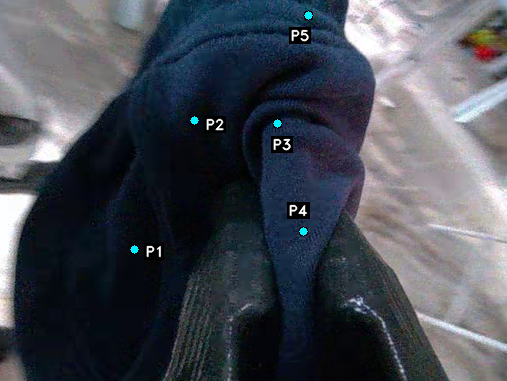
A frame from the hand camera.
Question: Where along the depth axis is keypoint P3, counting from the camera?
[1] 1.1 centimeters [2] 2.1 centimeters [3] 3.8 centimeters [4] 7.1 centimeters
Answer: [4]

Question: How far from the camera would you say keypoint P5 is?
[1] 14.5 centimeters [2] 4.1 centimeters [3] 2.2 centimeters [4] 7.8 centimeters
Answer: [4]

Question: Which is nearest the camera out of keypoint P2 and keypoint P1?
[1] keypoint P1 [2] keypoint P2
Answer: [2]

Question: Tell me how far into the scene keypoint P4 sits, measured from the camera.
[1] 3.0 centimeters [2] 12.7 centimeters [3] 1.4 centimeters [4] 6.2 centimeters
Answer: [4]

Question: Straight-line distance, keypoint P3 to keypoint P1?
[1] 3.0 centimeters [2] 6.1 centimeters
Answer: [2]

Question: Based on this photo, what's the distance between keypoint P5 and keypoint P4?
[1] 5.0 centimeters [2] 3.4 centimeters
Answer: [1]

